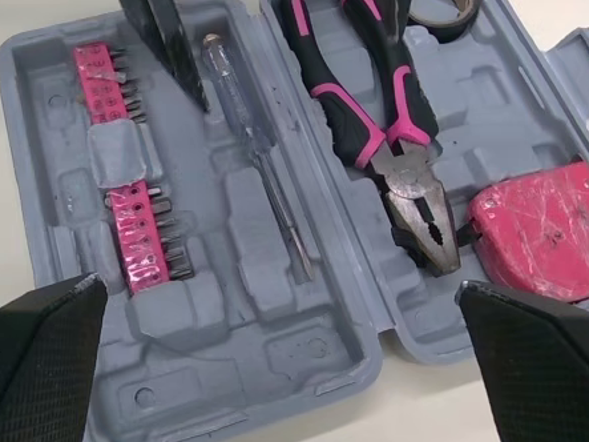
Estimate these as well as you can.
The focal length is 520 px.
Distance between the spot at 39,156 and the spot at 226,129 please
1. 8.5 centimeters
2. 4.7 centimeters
1. 8.5 centimeters

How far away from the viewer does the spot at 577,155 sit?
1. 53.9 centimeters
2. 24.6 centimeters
2. 24.6 centimeters

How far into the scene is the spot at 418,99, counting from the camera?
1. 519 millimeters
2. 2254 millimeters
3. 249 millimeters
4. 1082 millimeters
3. 249 millimeters

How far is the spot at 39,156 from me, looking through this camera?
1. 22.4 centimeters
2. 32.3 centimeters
1. 22.4 centimeters

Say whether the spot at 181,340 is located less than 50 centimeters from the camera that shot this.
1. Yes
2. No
1. Yes

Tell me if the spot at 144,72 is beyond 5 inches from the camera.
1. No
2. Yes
2. Yes

